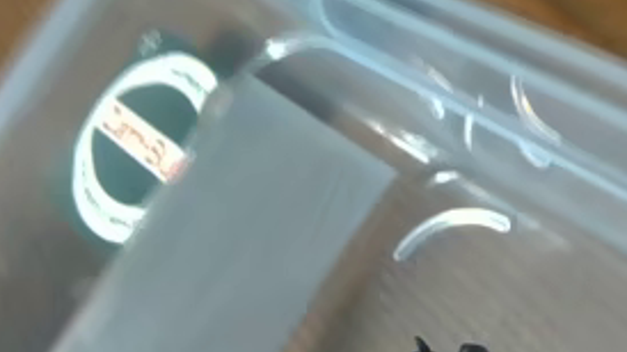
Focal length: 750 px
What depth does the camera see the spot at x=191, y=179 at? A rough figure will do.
Depth: 0.20m.
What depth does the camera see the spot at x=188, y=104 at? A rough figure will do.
Depth: 0.21m.
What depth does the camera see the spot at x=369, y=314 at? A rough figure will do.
Depth: 0.19m.
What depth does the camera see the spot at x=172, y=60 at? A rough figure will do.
Depth: 0.22m.
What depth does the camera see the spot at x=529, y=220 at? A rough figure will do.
Depth: 0.17m.
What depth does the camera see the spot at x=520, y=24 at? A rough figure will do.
Depth: 0.18m.
